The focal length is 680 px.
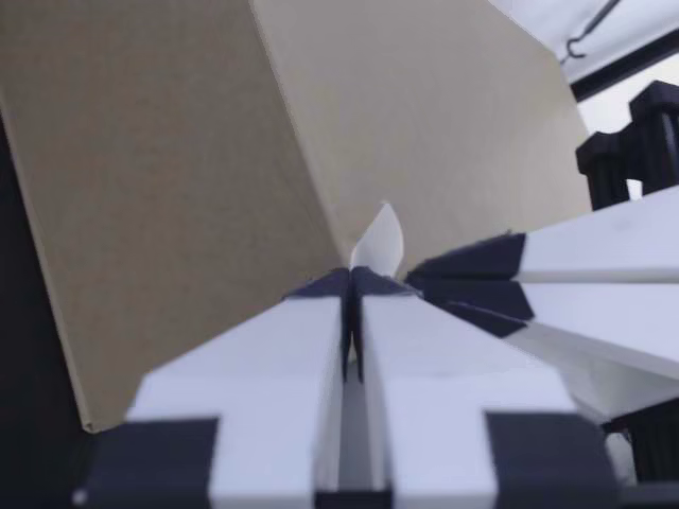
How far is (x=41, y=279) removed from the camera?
0.241 m

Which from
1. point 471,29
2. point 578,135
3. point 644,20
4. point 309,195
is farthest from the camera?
point 644,20

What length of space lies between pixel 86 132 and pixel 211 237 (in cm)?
6.6

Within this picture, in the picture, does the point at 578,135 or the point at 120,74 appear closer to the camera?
the point at 120,74

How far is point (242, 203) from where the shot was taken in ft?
0.628

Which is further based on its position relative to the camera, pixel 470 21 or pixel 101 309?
pixel 470 21

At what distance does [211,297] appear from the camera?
0.200 m

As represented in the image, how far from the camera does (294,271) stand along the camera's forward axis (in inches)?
7.21

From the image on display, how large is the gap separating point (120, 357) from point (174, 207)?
5.6cm

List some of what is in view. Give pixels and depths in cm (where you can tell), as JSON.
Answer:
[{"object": "tape strip", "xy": [380, 237]}, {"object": "plain brown cardboard box", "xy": [158, 192], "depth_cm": 20.9}]

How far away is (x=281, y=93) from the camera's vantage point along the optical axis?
0.184 metres

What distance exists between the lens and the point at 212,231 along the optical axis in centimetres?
19.8

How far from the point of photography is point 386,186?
0.692 feet

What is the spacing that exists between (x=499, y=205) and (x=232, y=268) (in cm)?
13.5

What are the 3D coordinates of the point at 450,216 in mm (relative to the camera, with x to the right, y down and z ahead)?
(32, -12, 241)

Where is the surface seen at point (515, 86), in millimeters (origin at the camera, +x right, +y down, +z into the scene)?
(89, -95, 391)

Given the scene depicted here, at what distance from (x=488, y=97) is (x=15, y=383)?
0.245 meters

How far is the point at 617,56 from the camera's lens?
0.656 meters
